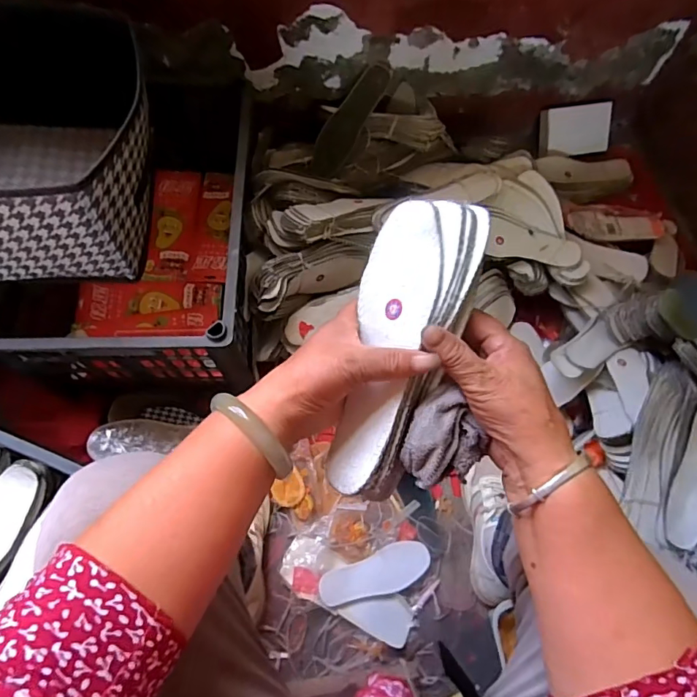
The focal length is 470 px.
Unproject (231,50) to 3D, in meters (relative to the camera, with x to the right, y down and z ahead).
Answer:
(-0.198, -0.505, 0.801)

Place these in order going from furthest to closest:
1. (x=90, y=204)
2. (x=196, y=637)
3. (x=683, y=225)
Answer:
(x=683, y=225) → (x=90, y=204) → (x=196, y=637)

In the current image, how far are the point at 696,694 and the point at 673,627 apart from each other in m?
0.031

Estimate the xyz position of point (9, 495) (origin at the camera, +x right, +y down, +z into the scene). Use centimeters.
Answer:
(-43.1, 18.7, 60.0)

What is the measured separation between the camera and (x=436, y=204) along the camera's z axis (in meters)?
0.344

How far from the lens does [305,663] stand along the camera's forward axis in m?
0.702

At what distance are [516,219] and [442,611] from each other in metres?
0.682

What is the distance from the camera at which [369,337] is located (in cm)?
35.9

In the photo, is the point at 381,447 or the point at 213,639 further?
the point at 213,639

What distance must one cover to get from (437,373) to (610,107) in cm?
106.9

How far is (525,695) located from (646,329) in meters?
0.619

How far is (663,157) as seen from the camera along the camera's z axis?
1094mm

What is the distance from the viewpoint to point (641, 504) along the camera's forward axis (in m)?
0.666

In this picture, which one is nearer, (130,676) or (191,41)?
(130,676)

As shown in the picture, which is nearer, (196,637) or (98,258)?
(196,637)

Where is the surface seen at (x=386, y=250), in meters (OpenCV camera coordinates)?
(0.029, -0.074, 0.356)

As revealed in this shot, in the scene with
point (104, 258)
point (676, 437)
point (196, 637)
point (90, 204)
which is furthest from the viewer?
point (676, 437)

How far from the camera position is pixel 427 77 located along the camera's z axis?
957 millimetres

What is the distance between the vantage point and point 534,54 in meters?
0.950

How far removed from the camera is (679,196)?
1.074 metres

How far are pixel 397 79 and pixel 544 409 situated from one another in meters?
0.831

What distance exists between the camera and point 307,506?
0.776 meters

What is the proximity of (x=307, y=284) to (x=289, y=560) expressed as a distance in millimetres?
441
